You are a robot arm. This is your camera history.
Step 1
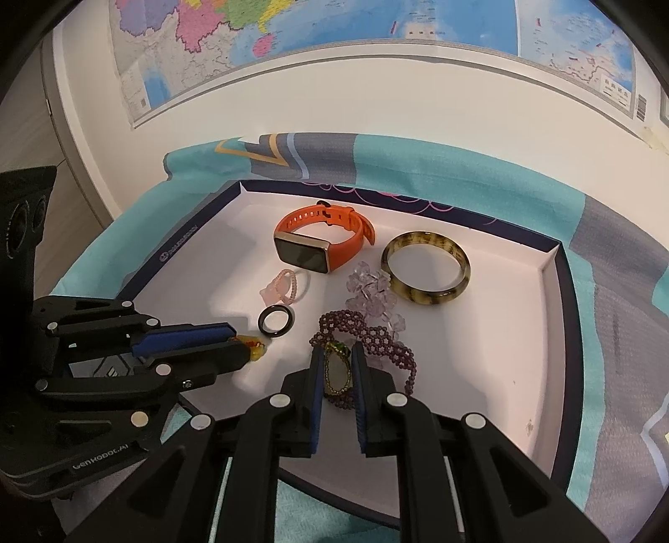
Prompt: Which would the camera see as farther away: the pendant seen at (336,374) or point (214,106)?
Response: point (214,106)

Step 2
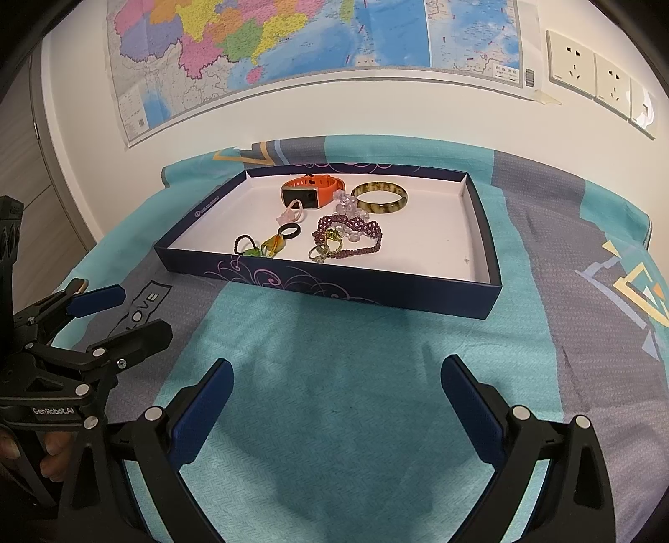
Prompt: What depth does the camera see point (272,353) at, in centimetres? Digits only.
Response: 15.2

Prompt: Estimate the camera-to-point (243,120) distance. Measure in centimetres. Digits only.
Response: 36.9

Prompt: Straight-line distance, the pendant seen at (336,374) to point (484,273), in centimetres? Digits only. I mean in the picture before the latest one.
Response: 12.0

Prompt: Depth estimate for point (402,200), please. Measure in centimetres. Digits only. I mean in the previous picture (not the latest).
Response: 17.8

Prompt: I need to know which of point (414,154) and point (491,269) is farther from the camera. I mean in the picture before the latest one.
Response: point (414,154)

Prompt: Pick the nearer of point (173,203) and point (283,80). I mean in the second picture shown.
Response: point (283,80)

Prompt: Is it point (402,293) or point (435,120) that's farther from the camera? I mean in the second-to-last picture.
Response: point (435,120)

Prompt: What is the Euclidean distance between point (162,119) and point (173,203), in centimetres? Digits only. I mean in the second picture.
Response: 25.9

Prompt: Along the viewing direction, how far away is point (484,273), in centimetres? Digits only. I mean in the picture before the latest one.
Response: 15.7

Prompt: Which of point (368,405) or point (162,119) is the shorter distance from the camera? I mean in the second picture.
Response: point (368,405)

